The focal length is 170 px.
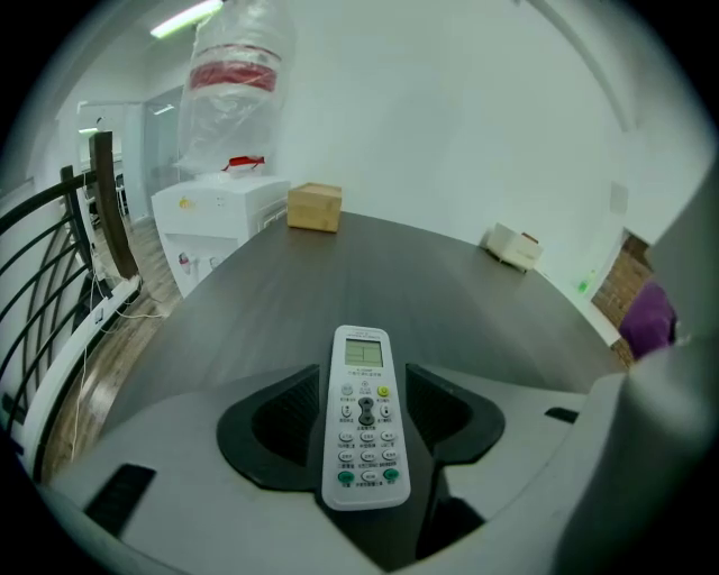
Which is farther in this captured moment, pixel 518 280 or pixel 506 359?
pixel 518 280

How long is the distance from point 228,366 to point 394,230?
19.77 inches

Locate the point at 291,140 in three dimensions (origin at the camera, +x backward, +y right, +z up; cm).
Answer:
(-41.3, -22.2, 45.1)

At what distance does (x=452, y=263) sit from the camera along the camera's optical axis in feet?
1.28

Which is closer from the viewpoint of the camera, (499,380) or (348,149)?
(499,380)

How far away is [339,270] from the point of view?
261mm

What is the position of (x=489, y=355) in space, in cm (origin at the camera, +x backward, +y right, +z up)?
(-17.6, 16.0, -9.0)

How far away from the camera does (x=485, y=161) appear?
0.45 meters

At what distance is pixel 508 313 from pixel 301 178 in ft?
2.20

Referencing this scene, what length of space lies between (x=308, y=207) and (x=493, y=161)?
67.2cm

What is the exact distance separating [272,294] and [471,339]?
256 mm

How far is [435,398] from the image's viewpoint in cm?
6.4

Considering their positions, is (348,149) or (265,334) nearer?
(265,334)

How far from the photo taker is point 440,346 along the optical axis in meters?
0.18

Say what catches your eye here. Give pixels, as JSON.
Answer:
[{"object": "clear bag", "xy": [233, 78]}, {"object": "remote control", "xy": [365, 386]}]

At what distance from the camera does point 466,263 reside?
42.2 centimetres

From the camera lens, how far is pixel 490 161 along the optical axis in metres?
0.45

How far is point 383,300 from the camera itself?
0.22m
